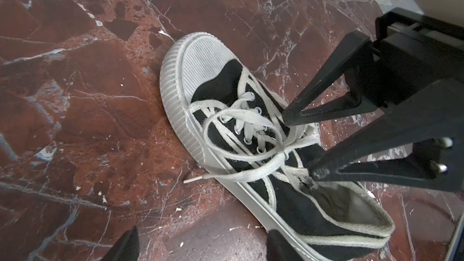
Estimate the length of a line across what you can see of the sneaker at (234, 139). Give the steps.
Physical size ≈ 22.7 cm
Edges: (160, 74), (364, 254)
Size in pixels = sqrt((364 - 160)^2 + (254 - 74)^2) = 272 px
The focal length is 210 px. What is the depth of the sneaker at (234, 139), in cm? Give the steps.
Depth = focal length * physical size / size in pixels = 210 * 22.7 / 272 = 17.5 cm
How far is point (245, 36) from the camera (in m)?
0.284
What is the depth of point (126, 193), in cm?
17.0
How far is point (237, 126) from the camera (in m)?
0.189
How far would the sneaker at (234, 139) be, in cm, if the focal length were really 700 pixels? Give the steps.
Depth = focal length * physical size / size in pixels = 700 * 22.7 / 272 = 58.4 cm
